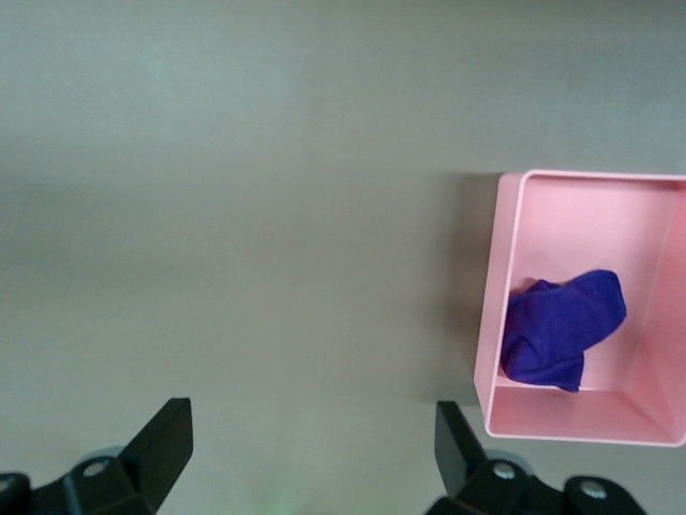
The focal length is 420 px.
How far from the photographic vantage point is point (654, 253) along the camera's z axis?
0.534 m

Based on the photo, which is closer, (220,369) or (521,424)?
(521,424)

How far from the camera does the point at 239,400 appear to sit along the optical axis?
0.621 meters

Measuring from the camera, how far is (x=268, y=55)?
1.615 feet

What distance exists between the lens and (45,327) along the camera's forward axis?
60.4 centimetres

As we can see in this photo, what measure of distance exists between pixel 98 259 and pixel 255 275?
0.222 metres

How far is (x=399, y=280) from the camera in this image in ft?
1.833

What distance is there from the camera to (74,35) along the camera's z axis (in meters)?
0.497

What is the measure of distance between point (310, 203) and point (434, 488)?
19.06 inches

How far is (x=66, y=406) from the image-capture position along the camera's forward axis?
63.9cm

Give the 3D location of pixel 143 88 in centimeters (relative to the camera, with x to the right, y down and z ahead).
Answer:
(-25.1, -21.1, 50.9)

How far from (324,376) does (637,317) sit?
44.0 centimetres

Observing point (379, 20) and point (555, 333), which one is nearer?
point (379, 20)

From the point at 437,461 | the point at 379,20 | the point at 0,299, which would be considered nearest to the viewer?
the point at 437,461

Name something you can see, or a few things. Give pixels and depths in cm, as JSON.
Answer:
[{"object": "cloth", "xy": [563, 327], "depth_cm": 53.2}, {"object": "pink bin", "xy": [495, 311], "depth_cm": 49.7}]

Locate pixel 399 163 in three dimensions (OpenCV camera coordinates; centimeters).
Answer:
(6.7, -11.9, 51.7)

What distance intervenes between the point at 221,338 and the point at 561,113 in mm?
534

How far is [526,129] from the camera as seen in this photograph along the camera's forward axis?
502 mm
